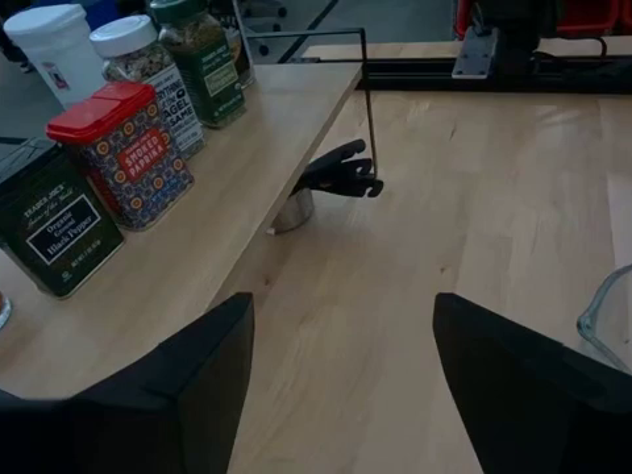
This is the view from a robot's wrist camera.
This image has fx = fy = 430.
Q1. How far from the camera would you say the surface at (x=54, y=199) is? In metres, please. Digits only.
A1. 0.250

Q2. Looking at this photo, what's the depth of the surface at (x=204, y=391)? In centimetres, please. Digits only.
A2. 6.9

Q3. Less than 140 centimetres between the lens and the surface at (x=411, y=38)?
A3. No

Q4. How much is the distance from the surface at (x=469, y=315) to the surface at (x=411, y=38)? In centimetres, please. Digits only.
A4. 300.7

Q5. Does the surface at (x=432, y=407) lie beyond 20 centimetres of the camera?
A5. Yes

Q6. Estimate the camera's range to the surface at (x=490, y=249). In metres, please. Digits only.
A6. 0.426

